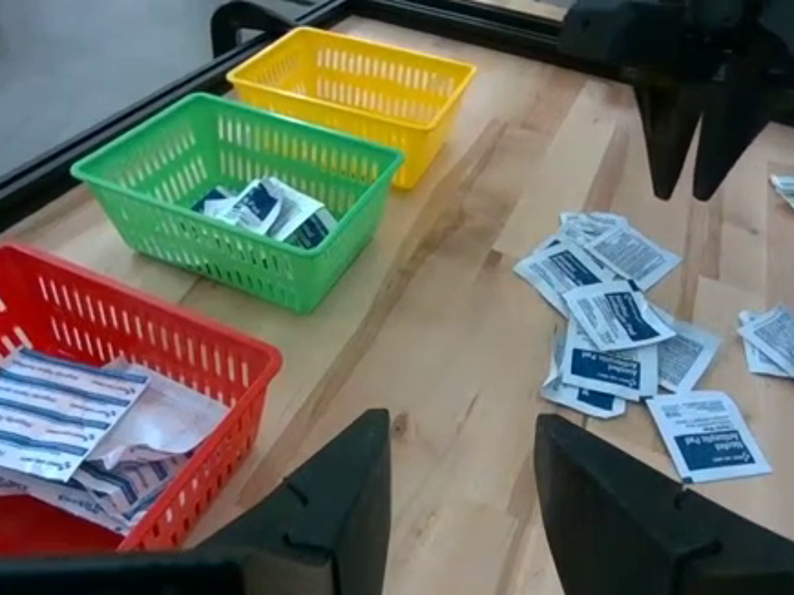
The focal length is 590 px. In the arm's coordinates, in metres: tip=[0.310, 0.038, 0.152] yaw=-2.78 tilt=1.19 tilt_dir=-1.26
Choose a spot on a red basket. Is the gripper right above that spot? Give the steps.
Red basket: pixel (15, 300)
Spot straight below the gripper: below the picture
Offset right in the picture: about -0.186 m
Offset up in the picture: about 0.145 m
Picture right, in the arm's axes = (cos(yaw), sin(yaw)) = (cos(-2.78), sin(-2.78)) = (-0.935, -0.354)
Picture up, in the arm's axes = (-sin(yaw), cos(yaw)) = (0.354, -0.935)
Move = offset right * picture right + offset up * picture up = -0.186 * (-0.935, -0.354) + 0.145 * (0.354, -0.935) = (0.225, -0.070) m
Target = tip + move = (0.310, 0.038) + (0.225, -0.070) = (0.535, -0.032) m
Distance to move = sqrt(0.225^2 + (-0.070)^2) = 0.236 m
Lined up (within 0.02 m)? 0.236 >= 0.02, so no
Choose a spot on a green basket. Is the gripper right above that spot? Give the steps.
Green basket: pixel (214, 143)
Spot straight below the gripper: below the picture
Offset right in the picture: about -0.135 m
Offset up in the picture: about 0.309 m
Picture right, in the arm's axes = (cos(yaw), sin(yaw)) = (cos(-2.78), sin(-2.78)) = (-0.935, -0.354)
Picture up, in the arm's axes = (-sin(yaw), cos(yaw)) = (0.354, -0.935)
Move = offset right * picture right + offset up * picture up = -0.135 * (-0.935, -0.354) + 0.309 * (0.354, -0.935) = (0.236, -0.241) m
Target = tip + move = (0.310, 0.038) + (0.236, -0.241) = (0.546, -0.203) m
Distance to move = sqrt(0.236^2 + (-0.241)^2) = 0.337 m
Lined up (within 0.02 m)? 0.337 >= 0.02, so no
